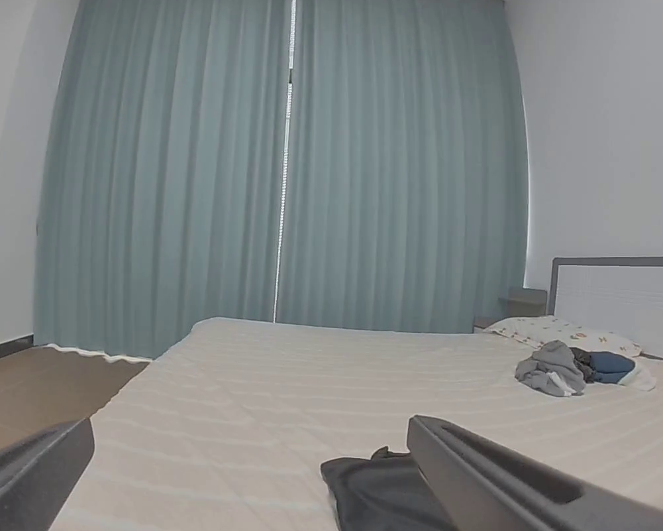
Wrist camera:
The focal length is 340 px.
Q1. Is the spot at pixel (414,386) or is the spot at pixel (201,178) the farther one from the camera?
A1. the spot at pixel (201,178)

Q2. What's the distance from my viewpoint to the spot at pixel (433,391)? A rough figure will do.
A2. 0.9 m

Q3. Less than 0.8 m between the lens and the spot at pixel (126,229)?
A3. nope

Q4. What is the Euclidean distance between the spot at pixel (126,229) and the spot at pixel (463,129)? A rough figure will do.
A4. 2.3 m

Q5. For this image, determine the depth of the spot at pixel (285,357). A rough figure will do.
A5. 1.1 m

